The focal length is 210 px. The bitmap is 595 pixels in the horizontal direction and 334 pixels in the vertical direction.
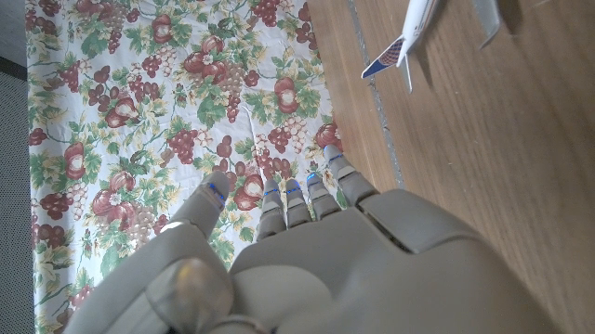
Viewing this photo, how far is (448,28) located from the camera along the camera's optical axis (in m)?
0.143

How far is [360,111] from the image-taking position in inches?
13.77

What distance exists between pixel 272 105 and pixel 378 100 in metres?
0.333

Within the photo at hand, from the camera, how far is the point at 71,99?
59.6cm

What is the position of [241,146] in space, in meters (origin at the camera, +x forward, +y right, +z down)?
(0.536, -0.133, -0.061)

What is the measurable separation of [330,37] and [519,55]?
377 millimetres

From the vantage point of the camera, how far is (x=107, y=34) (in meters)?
0.611

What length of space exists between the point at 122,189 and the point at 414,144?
648mm

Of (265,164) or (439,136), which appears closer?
(439,136)

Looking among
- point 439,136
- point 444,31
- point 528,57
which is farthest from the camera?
point 439,136

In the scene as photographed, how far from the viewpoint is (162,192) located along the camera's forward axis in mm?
524

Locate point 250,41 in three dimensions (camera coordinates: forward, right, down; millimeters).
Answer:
(582, -119, -336)

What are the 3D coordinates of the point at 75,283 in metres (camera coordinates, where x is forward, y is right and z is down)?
(0.509, -0.531, 0.251)

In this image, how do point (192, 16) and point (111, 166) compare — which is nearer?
point (111, 166)

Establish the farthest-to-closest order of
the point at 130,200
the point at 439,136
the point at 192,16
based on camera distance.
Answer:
the point at 192,16 → the point at 130,200 → the point at 439,136

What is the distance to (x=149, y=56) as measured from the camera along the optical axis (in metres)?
0.592

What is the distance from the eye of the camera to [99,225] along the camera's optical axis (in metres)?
0.520

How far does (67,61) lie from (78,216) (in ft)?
1.381

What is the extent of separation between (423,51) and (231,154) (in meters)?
0.451

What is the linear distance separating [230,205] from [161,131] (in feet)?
0.870

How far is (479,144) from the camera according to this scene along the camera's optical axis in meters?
0.139

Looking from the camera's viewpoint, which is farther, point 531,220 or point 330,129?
point 330,129

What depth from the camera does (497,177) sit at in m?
0.131
